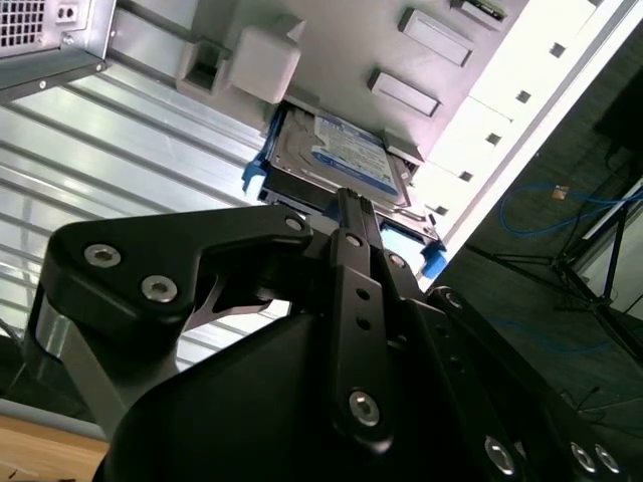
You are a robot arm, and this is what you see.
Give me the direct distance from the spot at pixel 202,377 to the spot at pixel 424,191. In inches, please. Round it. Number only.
13
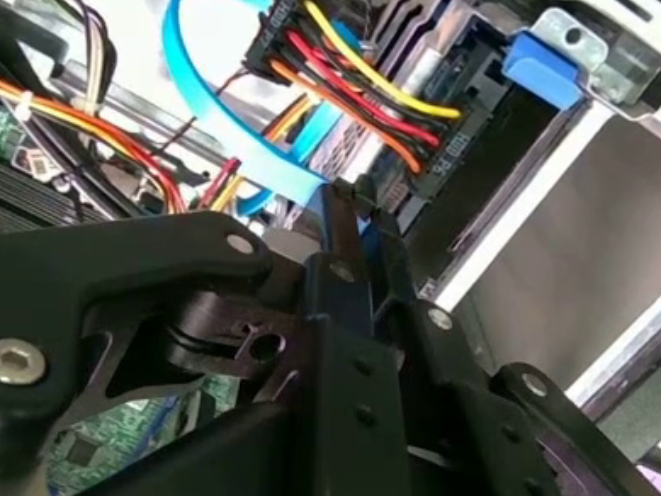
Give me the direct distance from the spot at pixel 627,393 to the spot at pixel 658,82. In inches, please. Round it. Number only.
3
